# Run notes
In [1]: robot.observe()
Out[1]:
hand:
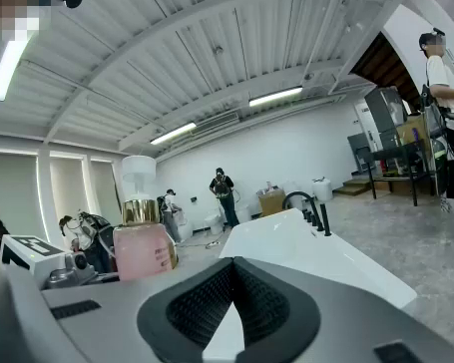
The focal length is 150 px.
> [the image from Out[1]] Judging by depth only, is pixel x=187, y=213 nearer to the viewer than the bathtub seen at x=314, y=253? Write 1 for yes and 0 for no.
0
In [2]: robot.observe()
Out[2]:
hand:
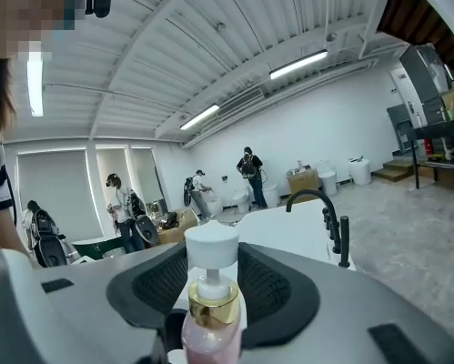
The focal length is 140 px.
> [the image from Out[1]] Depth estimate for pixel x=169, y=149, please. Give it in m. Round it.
4.3
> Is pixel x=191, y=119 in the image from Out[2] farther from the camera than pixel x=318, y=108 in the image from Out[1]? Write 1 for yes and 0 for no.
0
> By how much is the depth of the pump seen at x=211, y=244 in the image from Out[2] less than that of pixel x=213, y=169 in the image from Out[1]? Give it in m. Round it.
4.0
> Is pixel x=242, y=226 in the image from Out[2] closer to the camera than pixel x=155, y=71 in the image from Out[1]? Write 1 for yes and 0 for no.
1
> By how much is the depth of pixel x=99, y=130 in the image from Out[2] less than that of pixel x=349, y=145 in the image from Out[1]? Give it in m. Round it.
1.3
